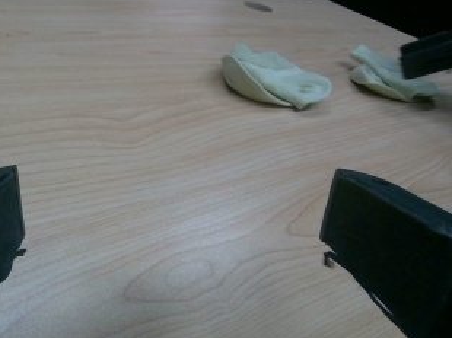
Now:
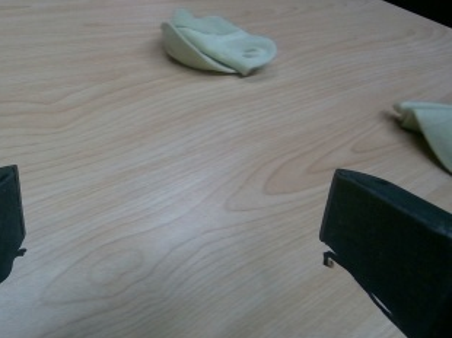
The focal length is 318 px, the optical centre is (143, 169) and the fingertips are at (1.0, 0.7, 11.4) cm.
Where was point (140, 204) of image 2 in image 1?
[208, 220]
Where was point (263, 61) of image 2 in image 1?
[318, 97]
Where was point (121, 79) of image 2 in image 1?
[185, 104]
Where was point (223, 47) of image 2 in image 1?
[280, 81]
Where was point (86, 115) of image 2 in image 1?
[155, 134]
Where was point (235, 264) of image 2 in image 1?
[297, 285]
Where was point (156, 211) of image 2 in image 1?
[224, 228]
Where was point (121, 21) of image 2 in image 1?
[182, 50]
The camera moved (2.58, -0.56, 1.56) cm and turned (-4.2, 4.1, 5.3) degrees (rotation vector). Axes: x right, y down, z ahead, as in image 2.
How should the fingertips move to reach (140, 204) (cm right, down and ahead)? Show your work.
Match in image 1: (208, 220)
Lens distortion: small
Corrected for the turn = (208, 220) rotated by (4.2, -4.1, -5.3) degrees = (187, 191)
Disparity in x = 187 − 140 = 47 px
Pixels from centre = 187 − 143 = 44 px
Depth = (focal length × move right − pixels from centre × move ahead) / disparity = (318 × 2.58 − 44 × 1.56) / 47 = (820.44 − 68.64) / 47 = 751.8 / 47 = 16.0 cm
Right of the camera = (x − centre x) × depth / focal length = (140 − 143) × 16.0 / 318 = -0.2 cm
Down from the camera = (y − centre y) × depth / focal length = (204 − 169) × 16.0 / 318 = 1.8 cm
Offset = (right, down, depth) − fingertips = (-0.2, 1.8, 16.0) − (1.0, 0.7, 11.4) = (-1.2, 1.1, 4.6) cm
If I closed now, would that point be between the fingertips? no
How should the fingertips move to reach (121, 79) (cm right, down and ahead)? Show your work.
Match in image 1: (185, 104)
Lens distortion: small
Corrected for the turn = (185, 104) rotated by (4.2, -4.1, -5.3) degrees = (155, 77)
Disparity in x = 155 − 121 = 34 px
Pixels from centre = 155 − 143 = 12 px
Depth = (focal length × move right − pixels from centre × move ahead) / disparity = (318 × 2.58 − 12 × 1.56) / 34 = (820.44 − 18.72) / 34 = 801.72 / 34 = 23.6 cm
Right of the camera = (x − centre x) × depth / focal length = (121 − 143) × 23.6 / 318 = -1.6 cm
Down from the camera = (y − centre y) × depth / focal length = (79 − 169) × 23.6 / 318 = -6.7 cm
Offset = (right, down, depth) − fingertips = (-1.6, -6.7, 23.6) − (1.0, 0.7, 11.4) = (-2.6, -7.4, 12.2) cm
If I closed now, would that point be between the fingertips? no
